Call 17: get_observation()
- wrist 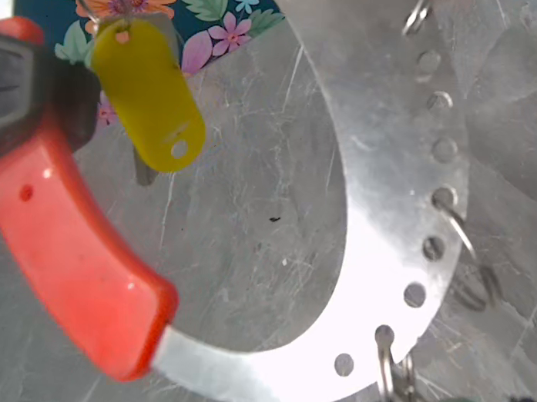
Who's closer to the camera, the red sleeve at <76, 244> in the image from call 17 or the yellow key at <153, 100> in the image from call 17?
red sleeve
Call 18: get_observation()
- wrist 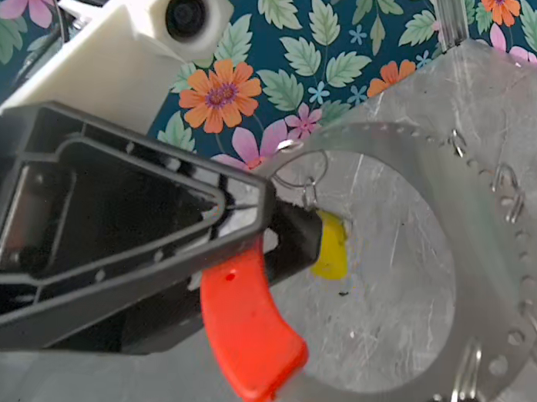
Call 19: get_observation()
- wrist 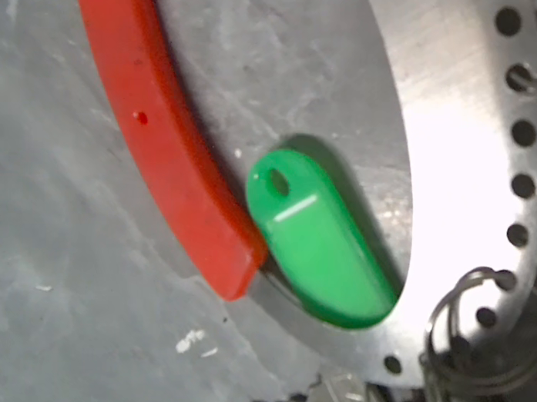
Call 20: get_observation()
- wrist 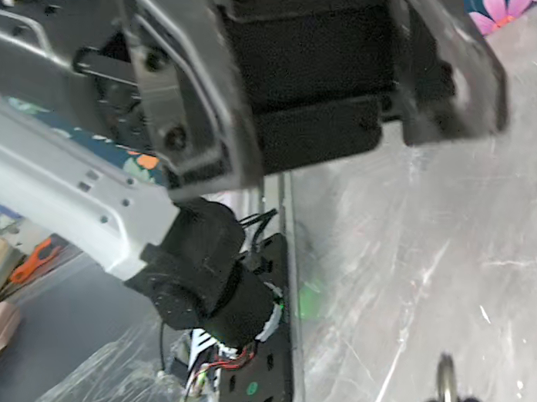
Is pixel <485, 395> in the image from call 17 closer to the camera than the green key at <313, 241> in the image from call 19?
no
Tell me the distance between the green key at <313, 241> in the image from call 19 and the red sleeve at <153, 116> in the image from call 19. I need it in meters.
0.043
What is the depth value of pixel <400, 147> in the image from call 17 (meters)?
0.090
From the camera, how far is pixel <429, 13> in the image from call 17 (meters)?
0.089
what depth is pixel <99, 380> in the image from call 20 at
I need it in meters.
0.680
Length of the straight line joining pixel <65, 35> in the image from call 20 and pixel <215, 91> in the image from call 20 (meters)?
0.186
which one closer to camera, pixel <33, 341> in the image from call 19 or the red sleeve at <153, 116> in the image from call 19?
red sleeve at <153, 116> in the image from call 19
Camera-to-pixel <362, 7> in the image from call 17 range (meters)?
0.095
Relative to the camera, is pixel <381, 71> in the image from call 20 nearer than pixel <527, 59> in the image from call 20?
yes
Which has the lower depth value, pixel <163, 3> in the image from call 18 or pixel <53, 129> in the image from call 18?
pixel <53, 129> in the image from call 18
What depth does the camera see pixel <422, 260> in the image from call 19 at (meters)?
0.092
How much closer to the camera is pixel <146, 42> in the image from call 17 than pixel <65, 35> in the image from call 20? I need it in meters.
0.145
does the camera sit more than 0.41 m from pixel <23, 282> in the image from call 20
yes
